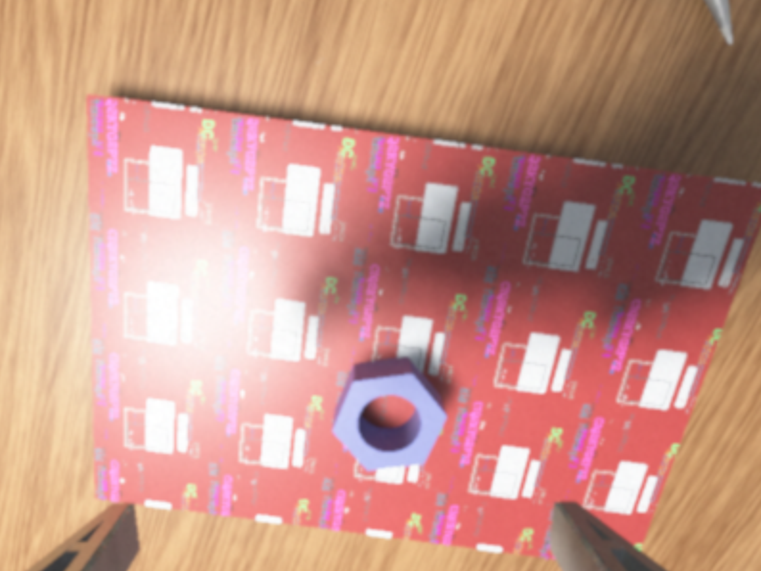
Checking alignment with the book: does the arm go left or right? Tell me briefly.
Right, I think.
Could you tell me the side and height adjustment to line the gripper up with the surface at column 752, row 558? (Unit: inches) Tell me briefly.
Translate 7.8 in to the right and 3.7 in down.
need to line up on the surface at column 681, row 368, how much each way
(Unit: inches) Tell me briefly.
Shift it 5.4 in to the right and 0.4 in up.
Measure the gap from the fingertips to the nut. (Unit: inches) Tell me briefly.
approx 3.6 in
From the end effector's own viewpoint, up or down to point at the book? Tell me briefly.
Should be up.
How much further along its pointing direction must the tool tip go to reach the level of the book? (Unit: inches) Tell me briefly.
3.7 in ahead.
